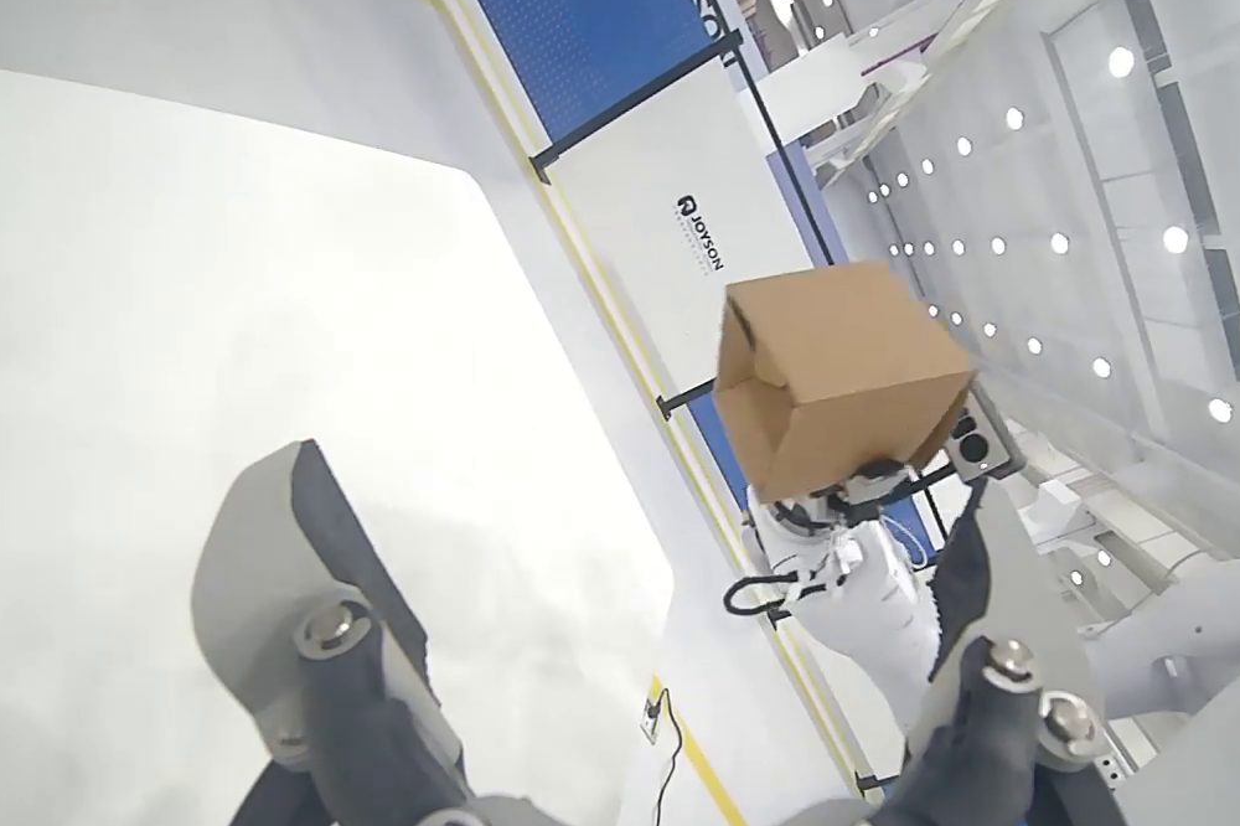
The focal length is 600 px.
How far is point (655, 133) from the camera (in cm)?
289.0
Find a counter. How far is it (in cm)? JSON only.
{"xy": [166, 292], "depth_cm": 28.8}
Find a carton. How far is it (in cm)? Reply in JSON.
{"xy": [835, 378], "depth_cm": 23.9}
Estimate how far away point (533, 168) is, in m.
3.042
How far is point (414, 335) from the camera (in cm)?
47.9
